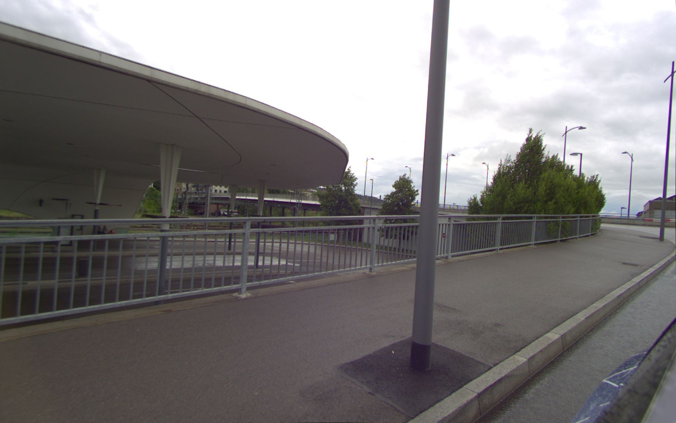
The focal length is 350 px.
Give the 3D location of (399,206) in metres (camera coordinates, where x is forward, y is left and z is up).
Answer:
(51.52, -9.76, 0.17)

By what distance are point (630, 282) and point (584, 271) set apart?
0.86 m

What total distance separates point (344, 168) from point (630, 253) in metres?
14.8

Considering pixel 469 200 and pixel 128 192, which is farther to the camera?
pixel 128 192

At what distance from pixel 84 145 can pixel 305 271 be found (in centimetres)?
1697

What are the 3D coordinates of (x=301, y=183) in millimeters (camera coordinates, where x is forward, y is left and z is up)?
(28919, 2652, 1898)

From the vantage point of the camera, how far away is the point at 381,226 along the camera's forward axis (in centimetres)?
5811

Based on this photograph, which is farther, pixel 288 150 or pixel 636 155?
pixel 636 155

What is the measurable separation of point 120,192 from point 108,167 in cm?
1216

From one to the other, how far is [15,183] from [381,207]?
149 feet

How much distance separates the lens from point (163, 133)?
11567mm

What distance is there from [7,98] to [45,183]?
3327 centimetres

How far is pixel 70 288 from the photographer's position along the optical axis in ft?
58.3

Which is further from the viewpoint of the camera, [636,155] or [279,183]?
[636,155]

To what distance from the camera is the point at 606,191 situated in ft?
72.0

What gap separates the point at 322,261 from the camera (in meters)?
34.3

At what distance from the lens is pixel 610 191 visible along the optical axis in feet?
70.2

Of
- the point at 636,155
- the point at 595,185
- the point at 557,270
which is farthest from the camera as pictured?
the point at 636,155

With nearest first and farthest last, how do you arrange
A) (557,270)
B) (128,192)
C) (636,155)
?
(557,270), (128,192), (636,155)

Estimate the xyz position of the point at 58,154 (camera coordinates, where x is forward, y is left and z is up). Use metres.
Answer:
(20.33, 16.01, 2.95)

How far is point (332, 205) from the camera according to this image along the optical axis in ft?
179

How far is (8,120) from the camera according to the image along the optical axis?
11.2 metres

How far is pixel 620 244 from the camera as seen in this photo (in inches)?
506
